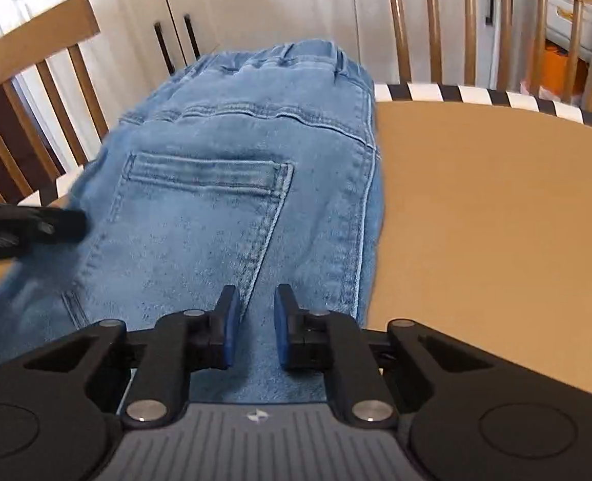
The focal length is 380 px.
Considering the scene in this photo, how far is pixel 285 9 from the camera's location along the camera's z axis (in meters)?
0.791

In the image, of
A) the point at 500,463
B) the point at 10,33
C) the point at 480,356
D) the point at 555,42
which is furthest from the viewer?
the point at 555,42

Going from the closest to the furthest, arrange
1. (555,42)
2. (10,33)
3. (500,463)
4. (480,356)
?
(500,463)
(480,356)
(10,33)
(555,42)

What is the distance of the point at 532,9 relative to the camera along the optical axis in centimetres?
75.8

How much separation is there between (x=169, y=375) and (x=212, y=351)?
0.026 m

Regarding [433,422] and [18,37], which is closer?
[433,422]

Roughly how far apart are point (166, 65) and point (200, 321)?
0.888 metres

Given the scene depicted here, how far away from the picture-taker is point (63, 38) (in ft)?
1.165

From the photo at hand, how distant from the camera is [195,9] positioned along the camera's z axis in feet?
2.438

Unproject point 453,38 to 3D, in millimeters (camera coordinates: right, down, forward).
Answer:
(470, -568, 929)

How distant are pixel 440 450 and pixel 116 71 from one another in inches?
38.28

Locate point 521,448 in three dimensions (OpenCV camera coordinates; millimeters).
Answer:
(36, 33, 45)

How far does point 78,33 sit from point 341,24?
0.686 metres

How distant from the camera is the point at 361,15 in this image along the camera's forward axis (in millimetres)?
837

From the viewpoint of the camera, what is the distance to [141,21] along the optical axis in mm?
727

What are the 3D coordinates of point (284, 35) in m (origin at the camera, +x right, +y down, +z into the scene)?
(-0.019, -0.497, 0.838)

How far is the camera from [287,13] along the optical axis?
799 millimetres

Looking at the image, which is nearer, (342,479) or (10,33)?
(342,479)

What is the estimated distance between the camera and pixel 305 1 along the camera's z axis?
78.6 cm

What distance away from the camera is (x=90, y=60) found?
2.466 ft

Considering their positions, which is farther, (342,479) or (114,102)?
(114,102)

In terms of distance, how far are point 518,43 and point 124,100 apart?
1100 millimetres

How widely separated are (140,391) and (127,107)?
37.73 inches
